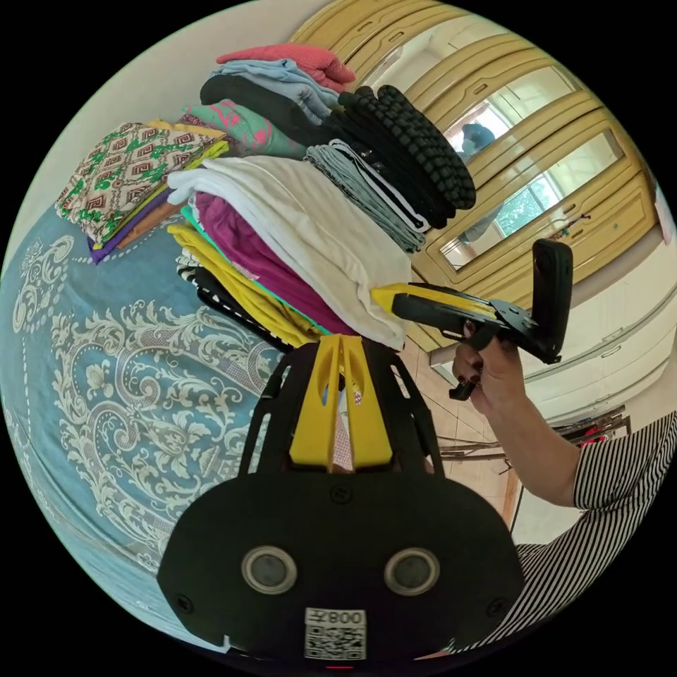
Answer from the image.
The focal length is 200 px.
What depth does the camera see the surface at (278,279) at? about 28.7 cm
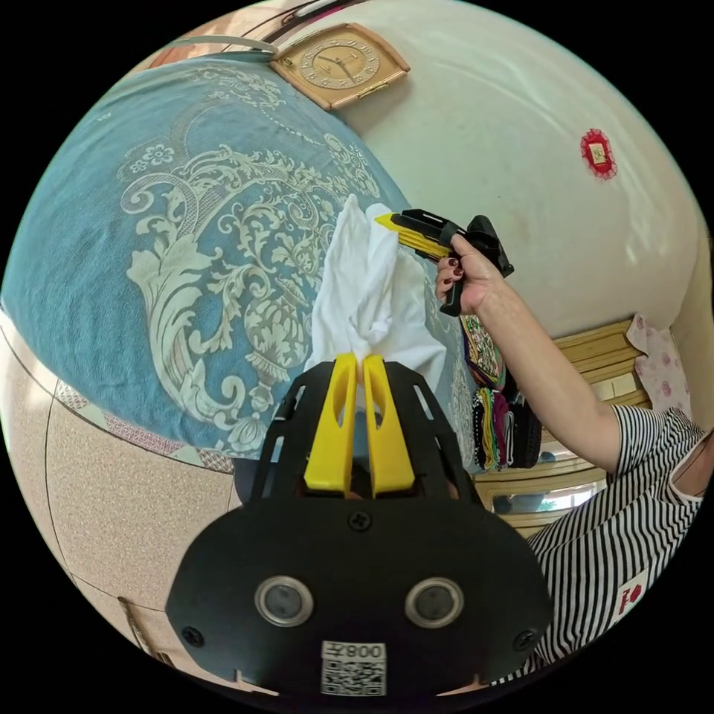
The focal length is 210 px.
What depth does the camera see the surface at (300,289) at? about 26.2 cm
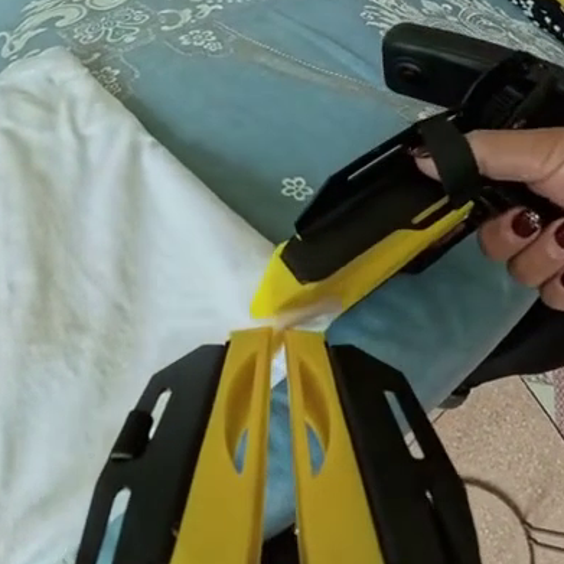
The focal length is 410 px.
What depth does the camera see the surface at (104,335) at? about 28.4 cm
